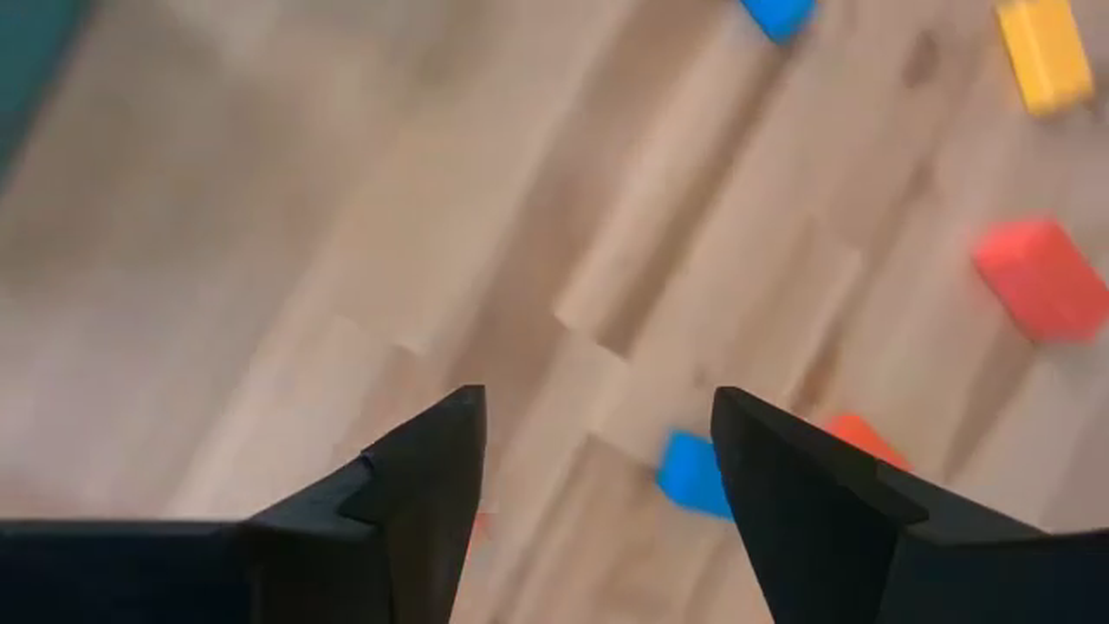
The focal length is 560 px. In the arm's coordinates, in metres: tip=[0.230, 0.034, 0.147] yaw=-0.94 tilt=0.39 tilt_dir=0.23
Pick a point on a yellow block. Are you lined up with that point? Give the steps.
Yellow block: pixel (1052, 28)
Spot straight below the gripper: (526, 360)
Gap right in the image ≈ 0.283 m
Gap up in the image ≈ 0.175 m
Image right, in the arm's axes = (cos(yaw), sin(yaw)) = (cos(-0.94), sin(-0.94)) = (0.590, -0.808)
Image up, in the arm's axes = (-sin(yaw), cos(yaw)) = (0.808, 0.590)
Move = gap right × image right + gap up × image up = 0.283 × (0.590, -0.808) + 0.175 × (0.808, 0.590) = (0.308, -0.125) m
New position = tip + move = (0.230, 0.034) + (0.308, -0.125) = (0.538, -0.091) m
Distance to move = √(0.308² + (-0.125)²) = 0.332 m
Lined up (within 0.02 m)? 0.332 ≥ 0.02, so no
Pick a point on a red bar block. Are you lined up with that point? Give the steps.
Red bar block: pixel (860, 430)
Spot straight below the gripper: (526, 360)
Gap right in the image ≈ 0.174 m
Gap up in the image ≈ -0.039 m
Image right, in the arm's axes = (cos(yaw), sin(yaw)) = (cos(-0.94), sin(-0.94)) = (0.590, -0.808)
Image up, in the arm's axes = (-sin(yaw), cos(yaw)) = (0.808, 0.590)
Move = gap right × image right + gap up × image up = 0.174 × (0.590, -0.808) + (-0.039) × (0.808, 0.590) = (0.071, -0.164) m
New position = tip + move = (0.230, 0.034) + (0.071, -0.164) = (0.301, -0.130) m
Distance to move = √(0.071² + (-0.164)²) = 0.179 m
Lined up (within 0.02 m)? 0.179 ≥ 0.02, so no
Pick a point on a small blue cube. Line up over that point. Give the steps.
Small blue cube: pixel (690, 482)
Spot straight below the gripper: (526, 360)
Gap right in the image ≈ 0.076 m
Gap up in the image ≈ -0.058 m
Image right, in the arm's axes = (cos(yaw), sin(yaw)) = (cos(-0.94), sin(-0.94)) = (0.590, -0.808)
Image up, in the arm's axes = (-sin(yaw), cos(yaw)) = (0.808, 0.590)
Move = gap right × image right + gap up × image up = 0.076 × (0.590, -0.808) + (-0.058) × (0.808, 0.590) = (-0.002, -0.096) m
New position = tip + move = (0.230, 0.034) + (-0.002, -0.096) = (0.228, -0.062) m
Distance to move = √((-0.002)² + (-0.096)²) = 0.096 m
Lined up before moving (within 0.02 m)? 0.096 ≥ 0.02, so no
